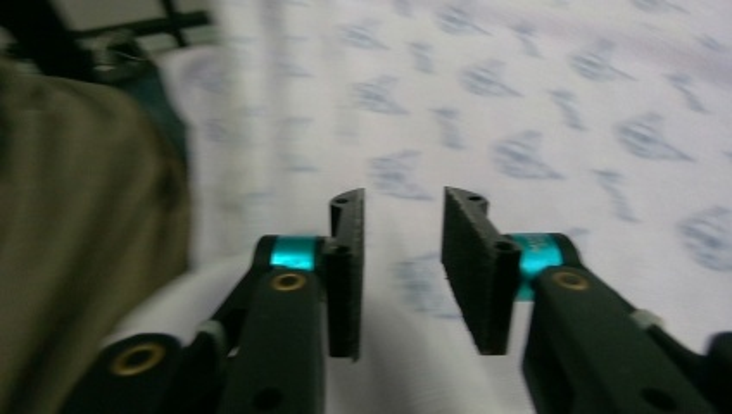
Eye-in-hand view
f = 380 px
[request] Next: depth of the surface at (157, 278) minus depth of the surface at (587, 187). Reply in plain English.
[reply] From the viewpoint, the surface at (157, 278) is farther than the surface at (587, 187) by approximately 88 mm.
[request] Determine whether the surface at (201, 121) is positioned at a distance of less than 500 mm from the camera.
[reply] yes
[request] Of the surface at (539, 283) and the surface at (536, 118), which sits deeper in the scene? Reply in plain English.
[reply] Depth comparison of the surface at (539, 283) and the surface at (536, 118): the farther is the surface at (536, 118).
[request] Distance of the surface at (249, 292) from the lens? Reply in plain English.
[reply] The distance from the camera to the surface at (249, 292) comes out to 74 mm.
[request] What's the straight distance from the surface at (201, 121) over to the surface at (195, 202)? Reply in plain English.
[reply] The surface at (201, 121) and the surface at (195, 202) are 69 mm apart.
